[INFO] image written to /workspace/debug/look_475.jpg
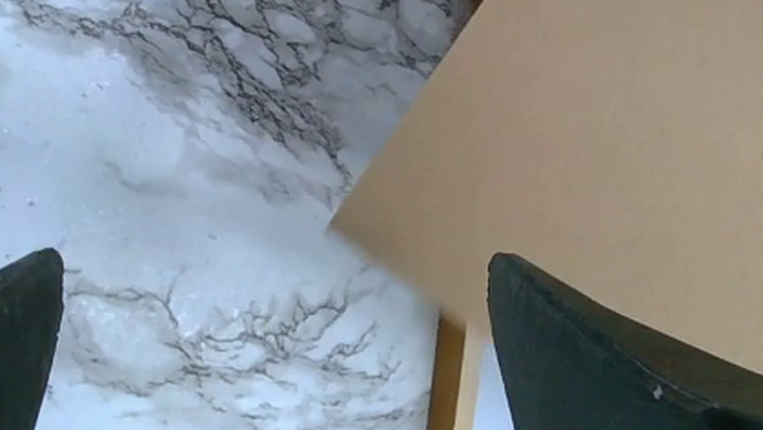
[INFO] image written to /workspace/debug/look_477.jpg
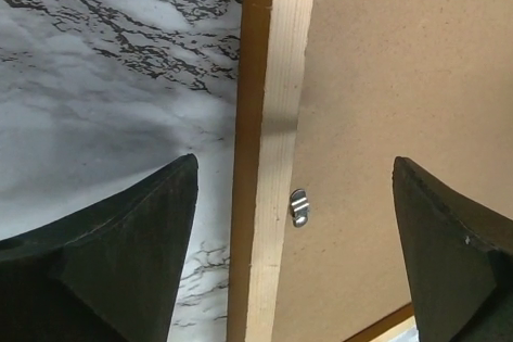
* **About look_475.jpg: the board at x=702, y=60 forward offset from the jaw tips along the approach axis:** 0.061 m.
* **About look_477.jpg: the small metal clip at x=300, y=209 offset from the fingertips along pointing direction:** 0.010 m.
